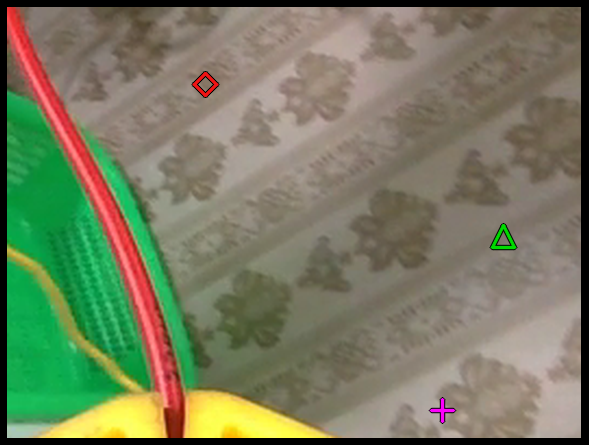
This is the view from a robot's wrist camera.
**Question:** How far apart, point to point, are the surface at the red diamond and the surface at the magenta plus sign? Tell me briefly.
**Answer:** Roughly 345 mm.

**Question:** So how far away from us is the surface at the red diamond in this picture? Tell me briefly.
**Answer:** Estimated at 780 mm.

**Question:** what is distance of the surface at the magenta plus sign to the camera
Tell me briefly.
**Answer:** Maybe 648 mm.

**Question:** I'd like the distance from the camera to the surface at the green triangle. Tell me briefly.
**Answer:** Maybe 653 mm.

